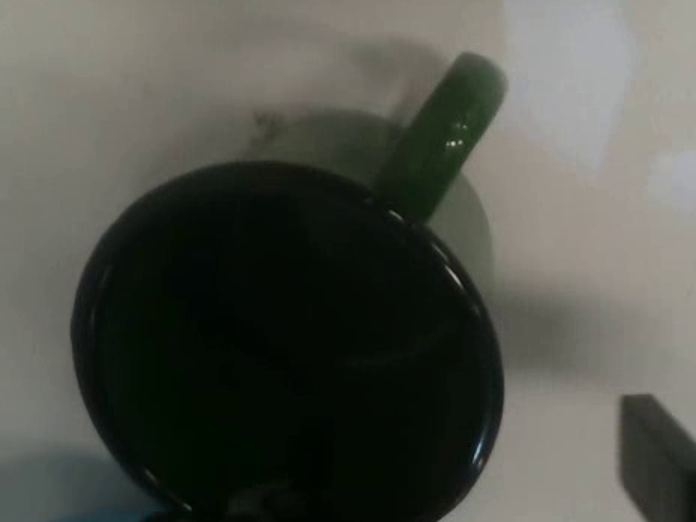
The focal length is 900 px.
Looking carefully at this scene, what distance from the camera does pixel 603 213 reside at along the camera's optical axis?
216mm

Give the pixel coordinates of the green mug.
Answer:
(282, 356)

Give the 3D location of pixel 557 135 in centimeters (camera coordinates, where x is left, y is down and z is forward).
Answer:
(-4.8, -2.9, 21.1)

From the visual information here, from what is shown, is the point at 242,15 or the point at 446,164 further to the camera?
the point at 242,15

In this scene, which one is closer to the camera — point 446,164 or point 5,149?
point 446,164

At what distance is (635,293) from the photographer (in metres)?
0.222

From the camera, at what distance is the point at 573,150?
0.212 m

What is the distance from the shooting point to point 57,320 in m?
0.251

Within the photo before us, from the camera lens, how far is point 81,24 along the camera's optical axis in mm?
220

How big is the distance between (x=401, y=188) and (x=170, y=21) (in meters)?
0.079

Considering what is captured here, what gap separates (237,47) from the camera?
0.216 meters

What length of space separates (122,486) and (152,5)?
14.0 cm

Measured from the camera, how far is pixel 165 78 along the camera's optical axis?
0.221 m

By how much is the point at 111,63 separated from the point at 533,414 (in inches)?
5.47

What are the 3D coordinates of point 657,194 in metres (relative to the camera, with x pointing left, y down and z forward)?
(-0.071, -0.015, 0.212)

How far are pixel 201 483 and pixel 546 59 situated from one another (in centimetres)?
11.9

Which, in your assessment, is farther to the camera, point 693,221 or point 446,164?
point 693,221

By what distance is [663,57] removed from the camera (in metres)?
0.202
